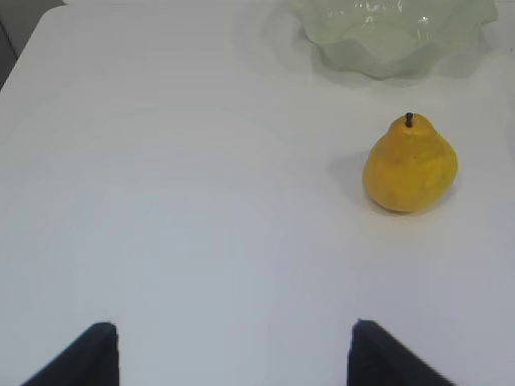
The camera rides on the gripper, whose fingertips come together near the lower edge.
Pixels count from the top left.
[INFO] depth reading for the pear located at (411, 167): 383 mm
